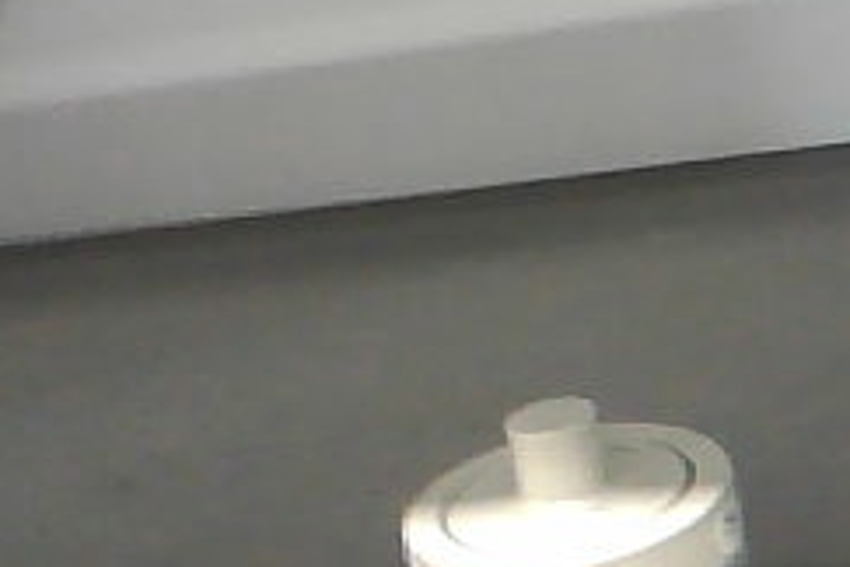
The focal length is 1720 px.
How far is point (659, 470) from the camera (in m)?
0.416
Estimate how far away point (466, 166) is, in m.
1.089
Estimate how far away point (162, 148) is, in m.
1.131
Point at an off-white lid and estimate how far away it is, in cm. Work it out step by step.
Position in the image: (582, 526)
Opposite edges: (403, 537), (736, 496)
Size in pixels = √((736 - 403)² + (537 - 496)²) = 336 px
Physical size ≈ 8.1 cm
Distance from the camera = focal length × physical size / size in pixels = 1720 × 8.1 / 336 = 41.5 cm
